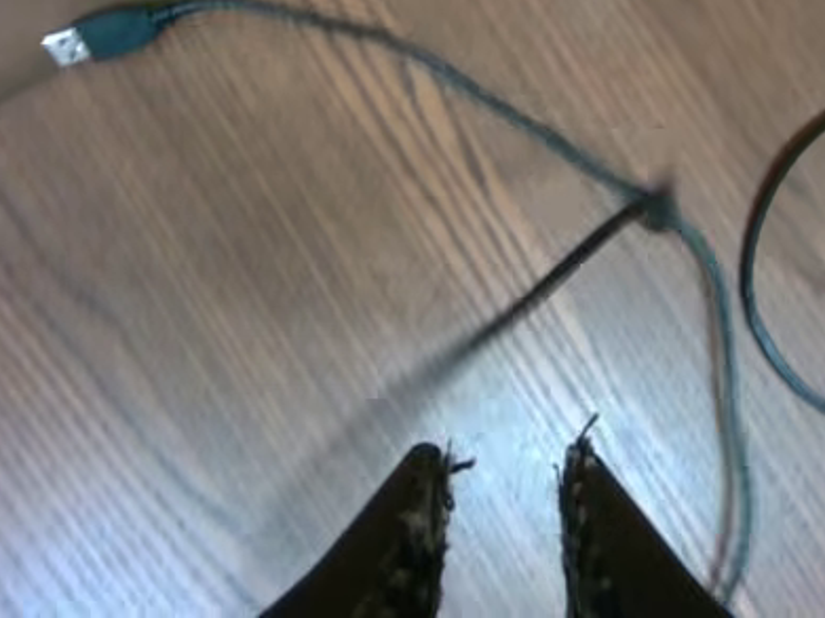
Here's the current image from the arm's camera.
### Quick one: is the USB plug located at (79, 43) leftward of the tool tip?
yes

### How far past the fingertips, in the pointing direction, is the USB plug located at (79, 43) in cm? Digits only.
20.3

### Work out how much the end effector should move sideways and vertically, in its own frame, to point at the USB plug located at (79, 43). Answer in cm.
left 17.1; up 2.4

